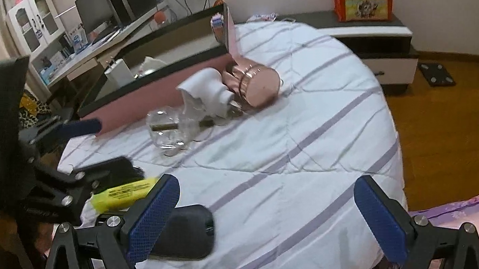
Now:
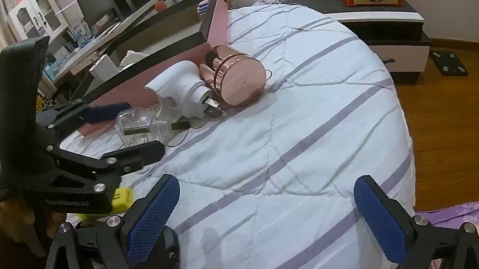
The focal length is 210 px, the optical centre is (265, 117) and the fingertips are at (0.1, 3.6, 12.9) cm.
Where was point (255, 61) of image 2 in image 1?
[273, 71]
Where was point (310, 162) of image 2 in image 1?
[321, 148]
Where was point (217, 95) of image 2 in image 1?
[241, 97]
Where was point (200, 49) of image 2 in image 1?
[222, 59]
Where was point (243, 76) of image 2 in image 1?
[263, 83]
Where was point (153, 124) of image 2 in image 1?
[182, 121]
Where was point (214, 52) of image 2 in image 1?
[234, 62]
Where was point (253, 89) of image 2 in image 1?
[269, 93]
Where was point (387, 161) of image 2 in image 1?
[378, 146]
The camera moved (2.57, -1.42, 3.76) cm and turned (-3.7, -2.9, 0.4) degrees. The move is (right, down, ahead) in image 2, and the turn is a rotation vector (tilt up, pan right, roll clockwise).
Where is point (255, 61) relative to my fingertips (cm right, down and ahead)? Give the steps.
In image 1: (273, 71)
Lens distortion: small
Corrected for the turn = (273, 71) rotated by (3.7, 2.9, -0.4) degrees = (284, 56)
Disparity in x = 284 - 255 = 29 px
Pixels from centre = 284 - 265 = 19 px
Depth = (focal length * move right - pixels from centre * move ahead) / disparity = (210 * 2.57 - 19 * 3.76) / 29 = (539.7 - 71.44) / 29 = 468.26 / 29 = 16.1 cm
Right of the camera = (x - centre x) * depth / focal length = (255 - 265) * 16.1 / 210 = -0.8 cm
Down from the camera = (y - centre y) * depth / focal length = (61 - 117) * 16.1 / 210 = -4.3 cm
Offset = (right, down, depth) - fingertips = (-0.8, -4.3, 16.1) - (0.1, 3.6, 12.9) = (-0.9, -7.9, 3.2) cm
Would the fingertips close on that exact spot? no
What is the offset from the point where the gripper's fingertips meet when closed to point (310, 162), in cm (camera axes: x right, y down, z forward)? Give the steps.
In image 1: (321, 148)
Lens distortion: small
Corrected for the turn = (321, 148) rotated by (3.7, 2.9, -0.4) degrees = (332, 134)
Disparity in y = 134 - 162 = -28 px
Pixels from centre = 134 - 117 = 17 px
Depth = (focal length * move down - pixels from centre * move ahead) / disparity = (210 * (-1.42) - 17 * 3.76) / (-28) = (-298.2 - 63.92) / (-28) = -362.12 / (-28) = 12.9 cm
Right of the camera = (x - centre x) * depth / focal length = (310 - 265) * 12.9 / 210 = 2.8 cm
Down from the camera = (y - centre y) * depth / focal length = (162 - 117) * 12.9 / 210 = 2.8 cm
Offset = (right, down, depth) - fingertips = (2.8, 2.8, 12.9) - (0.1, 3.6, 12.9) = (2.7, -0.8, 0.0) cm
Would the fingertips close on that exact spot? maybe
